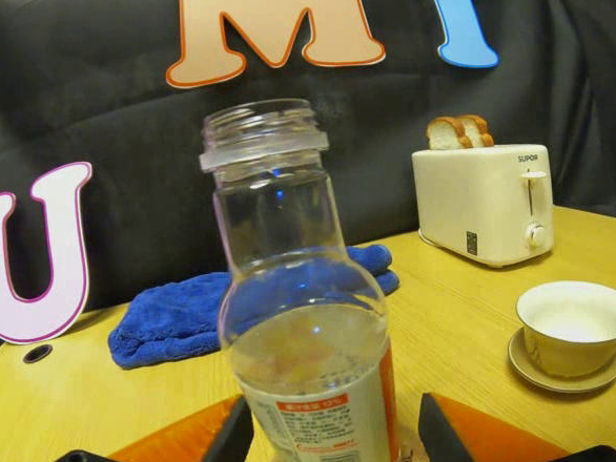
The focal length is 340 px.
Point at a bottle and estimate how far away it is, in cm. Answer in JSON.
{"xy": [304, 336], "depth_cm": 9.3}
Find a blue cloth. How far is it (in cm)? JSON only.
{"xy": [168, 326], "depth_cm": 31.1}
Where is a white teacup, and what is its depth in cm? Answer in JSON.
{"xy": [579, 315], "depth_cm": 20.4}
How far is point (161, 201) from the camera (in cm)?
44.9
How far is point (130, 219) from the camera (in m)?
0.44
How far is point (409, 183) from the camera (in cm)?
58.6
